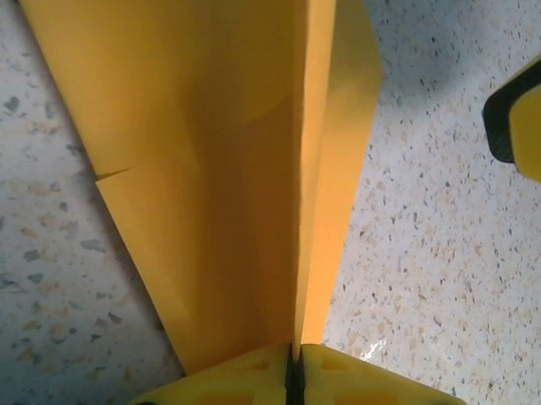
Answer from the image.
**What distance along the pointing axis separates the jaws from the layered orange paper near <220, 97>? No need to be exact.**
2 centimeters

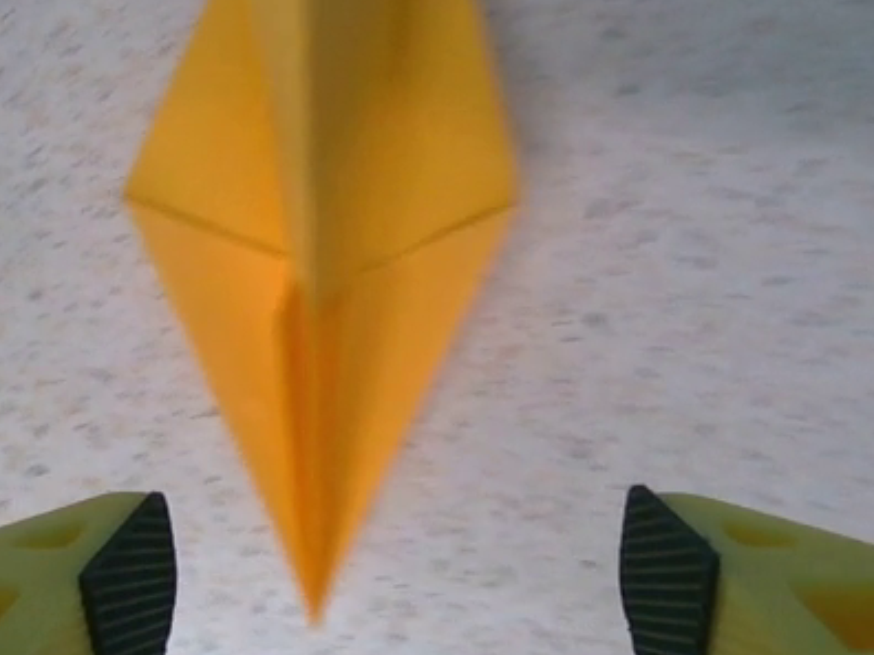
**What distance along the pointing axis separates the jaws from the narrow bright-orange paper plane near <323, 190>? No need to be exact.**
14 centimeters

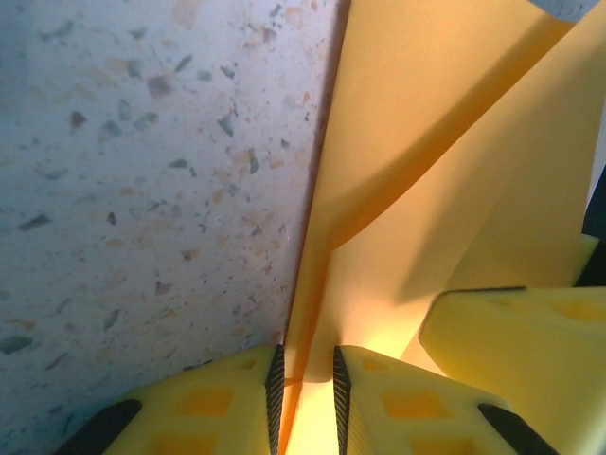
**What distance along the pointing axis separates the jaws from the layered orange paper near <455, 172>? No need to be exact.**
4 centimeters

